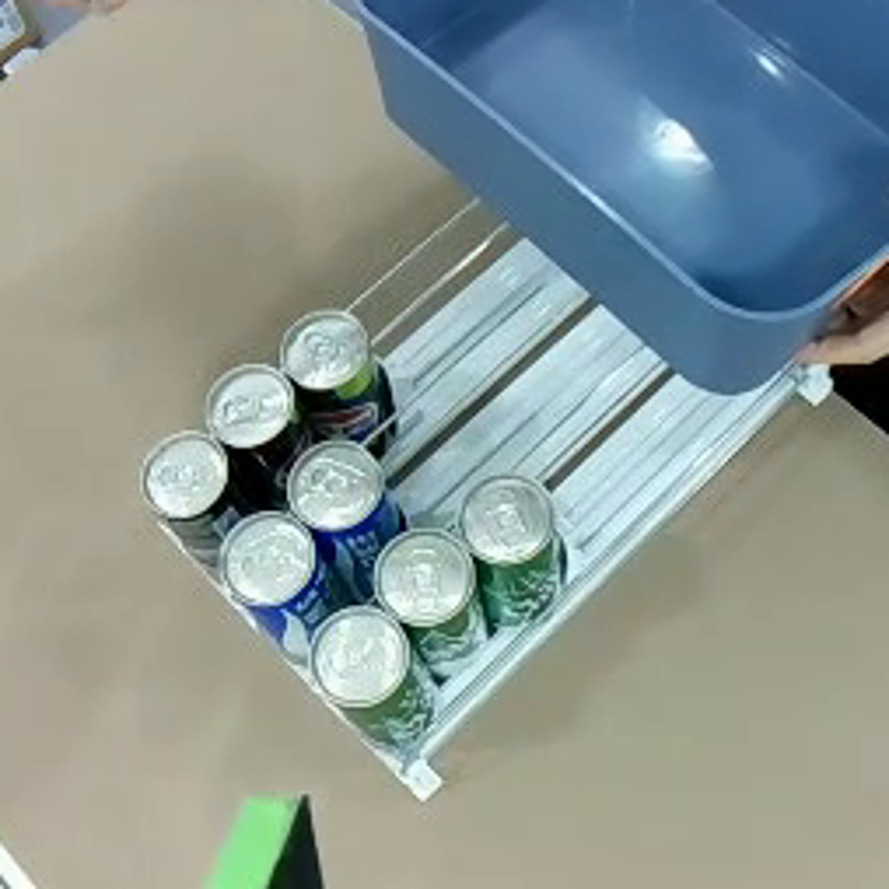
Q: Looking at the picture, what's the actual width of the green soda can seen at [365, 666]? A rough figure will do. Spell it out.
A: forty-eight millimetres
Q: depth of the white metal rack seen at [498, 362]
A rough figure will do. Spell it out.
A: eight hundred thirty-two millimetres
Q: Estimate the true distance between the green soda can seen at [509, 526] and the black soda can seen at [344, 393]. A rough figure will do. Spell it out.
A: one hundred thirty-eight millimetres
